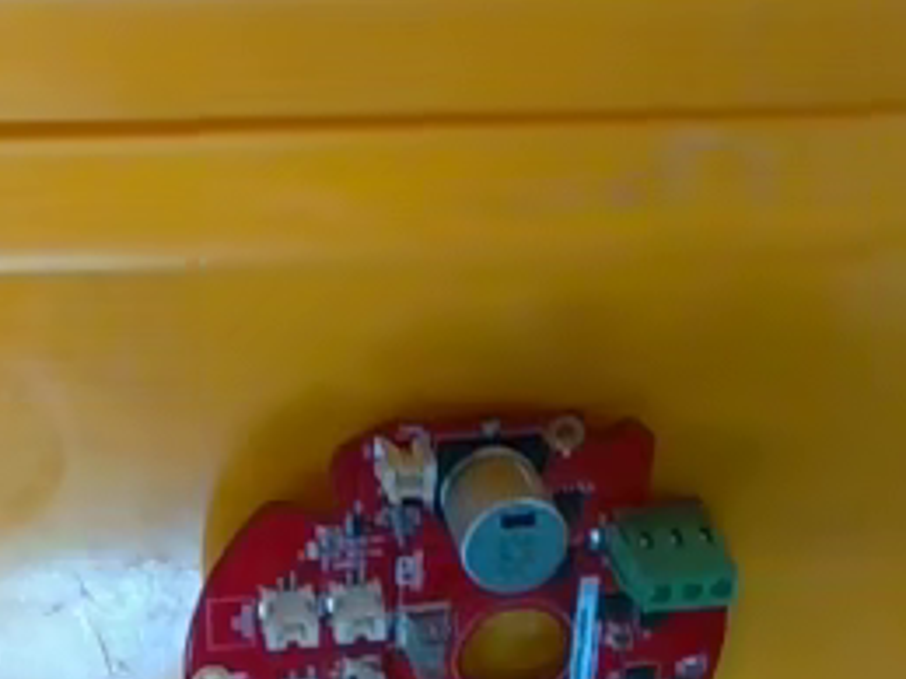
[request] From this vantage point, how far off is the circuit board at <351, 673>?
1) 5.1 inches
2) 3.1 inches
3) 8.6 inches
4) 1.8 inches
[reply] 3) 8.6 inches
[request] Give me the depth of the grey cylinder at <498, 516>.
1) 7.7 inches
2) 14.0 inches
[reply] 1) 7.7 inches
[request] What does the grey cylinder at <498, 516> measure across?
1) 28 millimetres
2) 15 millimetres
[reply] 2) 15 millimetres
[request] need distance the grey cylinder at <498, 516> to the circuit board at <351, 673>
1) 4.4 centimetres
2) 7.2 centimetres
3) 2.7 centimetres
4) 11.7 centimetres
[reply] 1) 4.4 centimetres
